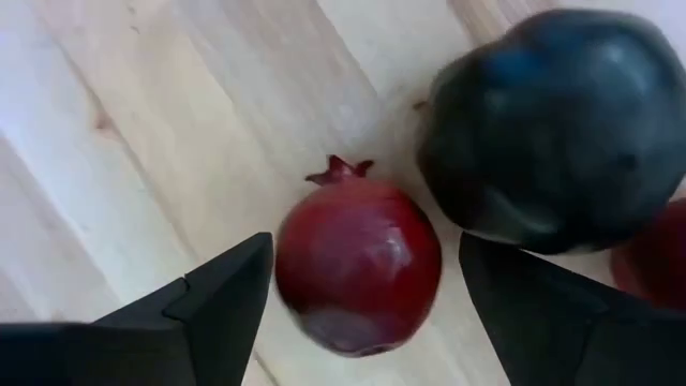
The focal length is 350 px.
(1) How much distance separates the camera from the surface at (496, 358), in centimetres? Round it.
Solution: 12 cm.
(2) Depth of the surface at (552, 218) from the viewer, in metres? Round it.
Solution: 0.07 m.
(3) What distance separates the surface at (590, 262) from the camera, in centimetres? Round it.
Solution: 11 cm.
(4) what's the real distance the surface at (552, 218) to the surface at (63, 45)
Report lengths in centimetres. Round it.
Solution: 17 cm.
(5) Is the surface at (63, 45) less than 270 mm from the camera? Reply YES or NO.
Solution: YES.
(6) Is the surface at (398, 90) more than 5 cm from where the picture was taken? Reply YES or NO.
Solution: YES.
